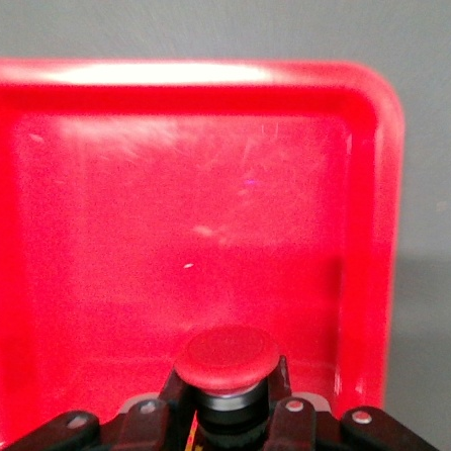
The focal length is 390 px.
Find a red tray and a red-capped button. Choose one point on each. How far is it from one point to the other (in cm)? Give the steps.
Red tray: pixel (140, 204), depth ≈ 25.9 cm
Red-capped button: pixel (226, 359), depth ≈ 14.4 cm
Difference in the image plane ≈ 9.6 cm
Depth difference = 25.9 - 14.4 = 11.5 cm
Distance = sqrt(difference in the image plane^2 + depth difference^2) = sqrt(9.6^2 + 11.5^2) = 15.0 cm
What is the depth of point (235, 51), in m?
0.242
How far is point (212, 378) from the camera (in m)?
0.135
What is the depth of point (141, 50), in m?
0.242
